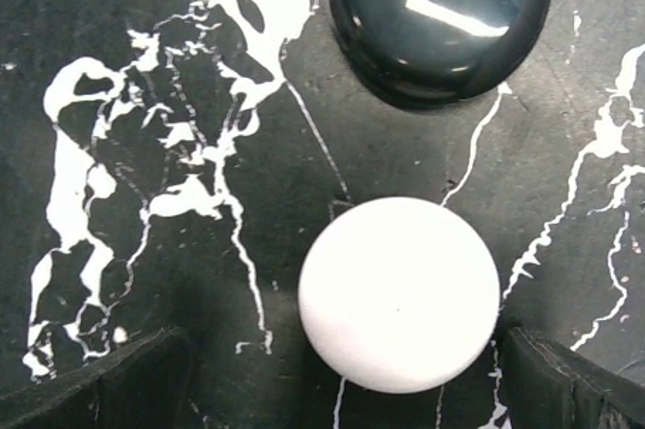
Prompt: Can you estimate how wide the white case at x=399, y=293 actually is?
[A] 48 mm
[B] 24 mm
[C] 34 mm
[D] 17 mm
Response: A

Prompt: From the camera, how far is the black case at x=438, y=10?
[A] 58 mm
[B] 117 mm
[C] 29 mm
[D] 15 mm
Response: B

